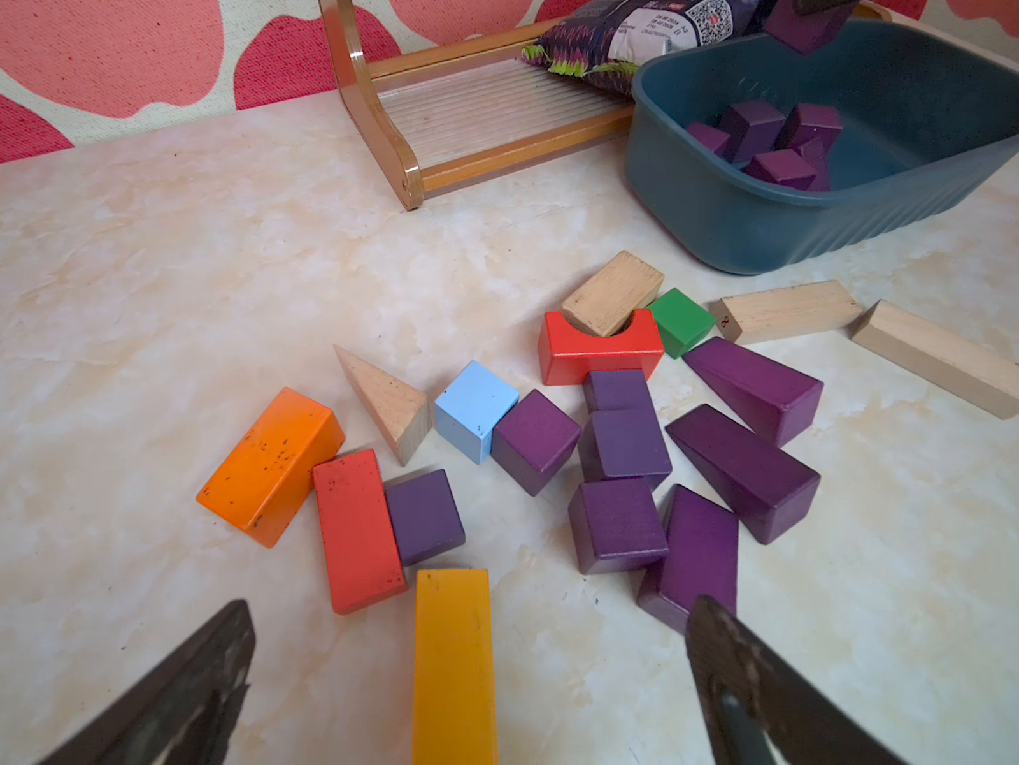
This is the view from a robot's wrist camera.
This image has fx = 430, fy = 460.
Suppose the yellow block at column 453, row 673 is dragged straight away from the purple cube at column 698, row 569. Which way does it move in the camera's view, left or right?
(A) left (B) right
A
With x growing to the right, is centre_x minus the purple cube at column 698, row 569's x less than zero?
(A) no (B) yes
B
In the camera's view, should the gripper head right or left to get from the long purple brick at column 762, row 482 to the yellow block at column 453, row 673?
(A) left (B) right
A
Would the long purple brick at column 762, row 482 be right of centre in a horizontally flipped copy of this image?
(A) no (B) yes
A
